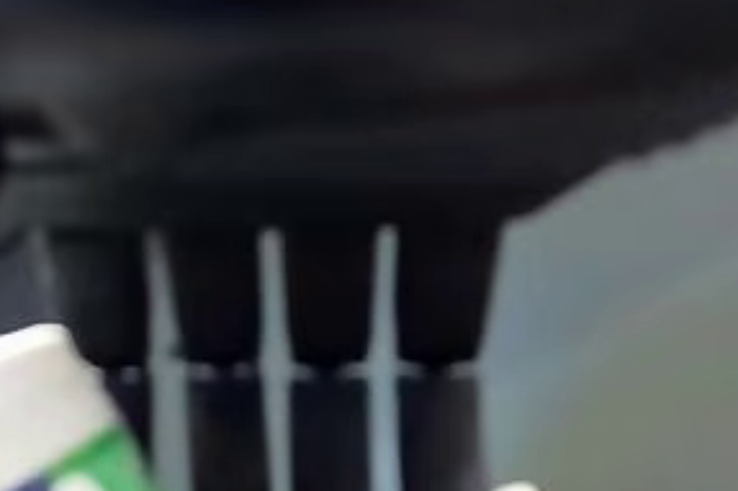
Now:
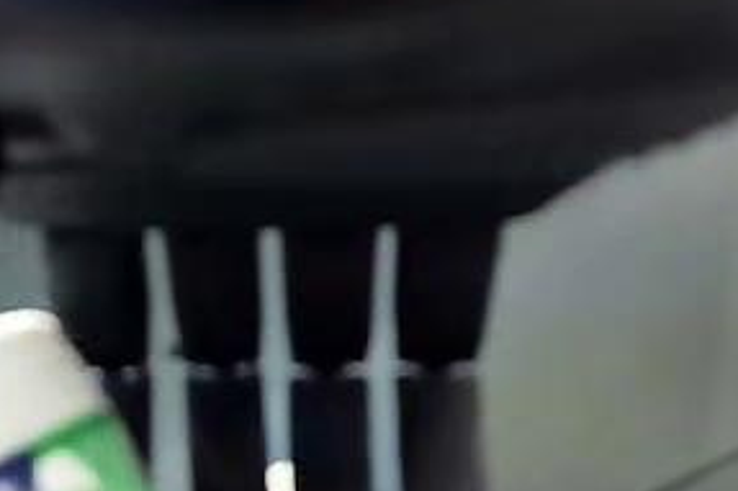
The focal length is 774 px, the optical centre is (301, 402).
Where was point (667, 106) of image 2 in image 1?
on the gripper
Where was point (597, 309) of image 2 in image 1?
out of view
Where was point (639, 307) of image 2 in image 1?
out of view
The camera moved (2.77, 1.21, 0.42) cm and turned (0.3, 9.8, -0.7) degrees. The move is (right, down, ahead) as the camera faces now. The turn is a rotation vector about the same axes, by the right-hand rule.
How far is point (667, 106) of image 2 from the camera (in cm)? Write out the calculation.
In image 1: it moves with the camera, so can't triangulate
Depth ~ 5.7 cm
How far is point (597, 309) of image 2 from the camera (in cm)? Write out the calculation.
In image 1: out of view, so can't triangulate
Depth ~ 38.1 cm
